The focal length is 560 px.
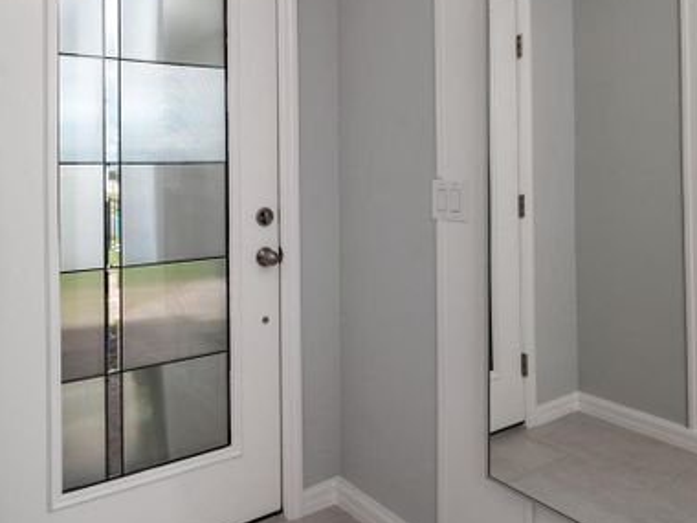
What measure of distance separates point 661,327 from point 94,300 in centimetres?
152

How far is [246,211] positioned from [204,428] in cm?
77

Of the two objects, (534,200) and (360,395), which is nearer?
(534,200)

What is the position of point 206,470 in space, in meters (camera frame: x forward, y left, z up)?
(1.94, 0.52, -0.72)

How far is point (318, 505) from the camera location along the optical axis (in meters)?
2.23

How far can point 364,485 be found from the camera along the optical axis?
2.22m

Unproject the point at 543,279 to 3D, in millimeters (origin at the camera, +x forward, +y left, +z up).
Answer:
(1647, -501, -43)

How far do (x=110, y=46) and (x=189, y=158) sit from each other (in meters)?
0.43

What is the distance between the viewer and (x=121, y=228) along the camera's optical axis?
1701 millimetres

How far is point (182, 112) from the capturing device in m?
1.79

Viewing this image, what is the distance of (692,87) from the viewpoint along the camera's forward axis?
131cm

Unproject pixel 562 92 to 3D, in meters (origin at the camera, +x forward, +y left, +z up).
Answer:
(1.55, -0.53, 0.45)

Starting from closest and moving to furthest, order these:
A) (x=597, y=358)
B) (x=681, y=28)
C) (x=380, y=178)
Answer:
(x=681, y=28)
(x=597, y=358)
(x=380, y=178)

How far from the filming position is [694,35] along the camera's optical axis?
1.30 m

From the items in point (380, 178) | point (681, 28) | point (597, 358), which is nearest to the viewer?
point (681, 28)

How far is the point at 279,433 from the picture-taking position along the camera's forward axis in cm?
213

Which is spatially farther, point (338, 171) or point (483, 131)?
point (338, 171)

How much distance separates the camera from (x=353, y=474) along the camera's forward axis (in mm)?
2263

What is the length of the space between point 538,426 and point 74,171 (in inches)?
59.9

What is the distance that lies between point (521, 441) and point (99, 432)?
1254 millimetres

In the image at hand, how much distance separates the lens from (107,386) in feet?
5.63

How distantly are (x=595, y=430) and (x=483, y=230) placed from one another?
0.59 meters
